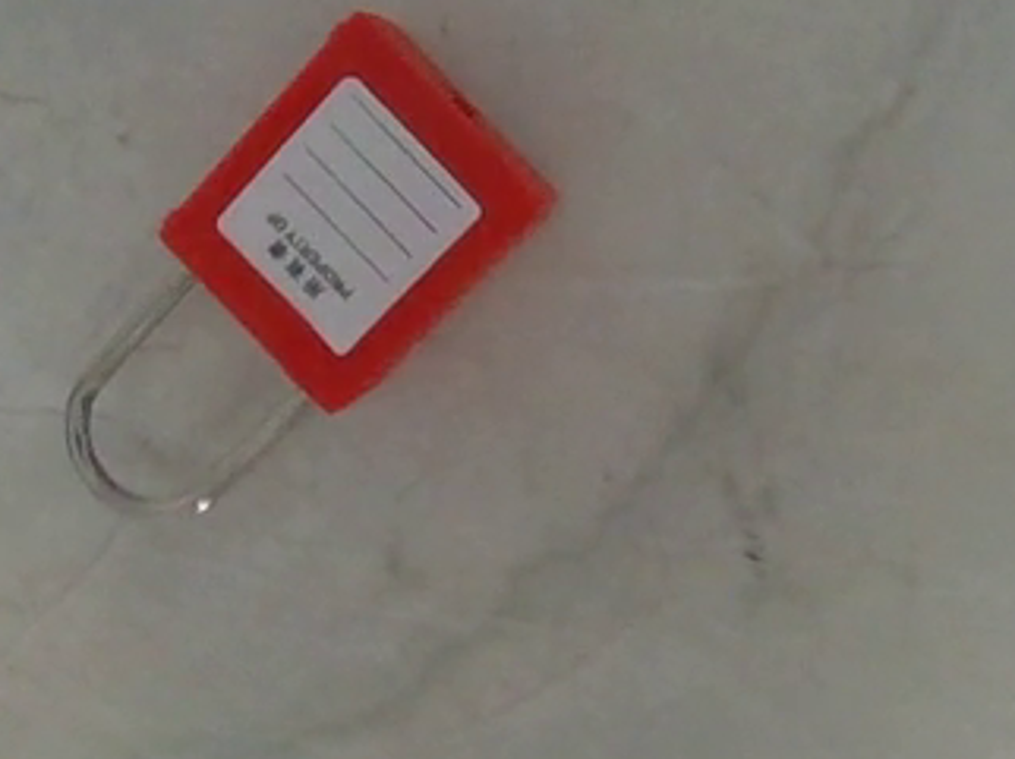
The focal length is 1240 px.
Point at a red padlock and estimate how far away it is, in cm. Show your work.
Pixel: (367, 203)
Opposite edges: (186, 200), (371, 385)
Apparent size = sqrt((371 - 186)^2 + (385 - 200)^2) = 262 px
Actual size: about 3.8 cm
Depth = focal length * actual size / apparent size = 1240 * 3.8 / 262 = 18.0 cm
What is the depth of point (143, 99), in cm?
20.0
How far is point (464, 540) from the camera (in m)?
0.205
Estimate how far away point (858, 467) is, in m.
0.189
